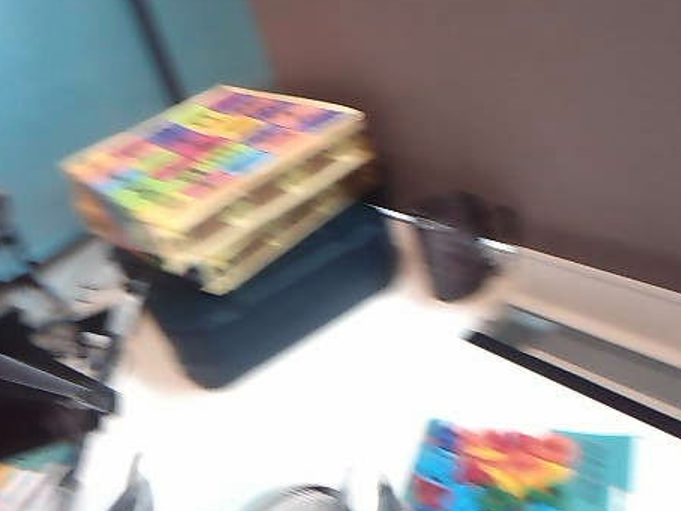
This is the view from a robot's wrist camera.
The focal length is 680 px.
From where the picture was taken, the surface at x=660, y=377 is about 23.4in away.
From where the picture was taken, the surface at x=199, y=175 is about 29.7in away.
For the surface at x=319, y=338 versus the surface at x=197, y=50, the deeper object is the surface at x=197, y=50.
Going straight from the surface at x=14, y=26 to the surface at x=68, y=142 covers 19.6in.
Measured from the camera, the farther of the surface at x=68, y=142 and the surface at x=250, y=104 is the surface at x=68, y=142.
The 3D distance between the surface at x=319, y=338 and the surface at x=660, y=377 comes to 13.5in.
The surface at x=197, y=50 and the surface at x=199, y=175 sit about 104.8in from each other.
